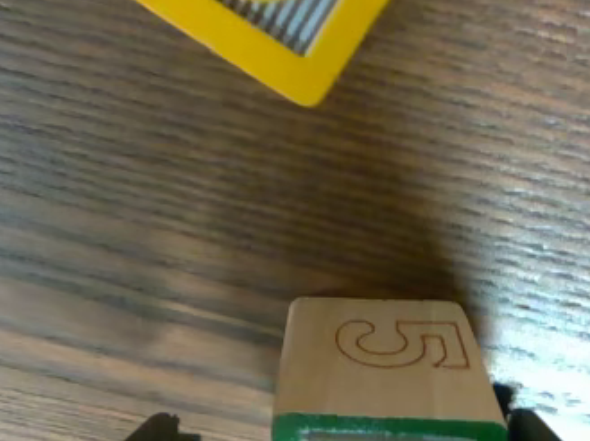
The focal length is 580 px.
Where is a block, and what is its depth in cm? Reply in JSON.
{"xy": [390, 432], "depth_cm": 7.4}
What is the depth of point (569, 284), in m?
0.10
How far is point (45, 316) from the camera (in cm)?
10.8
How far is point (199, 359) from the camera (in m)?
0.11
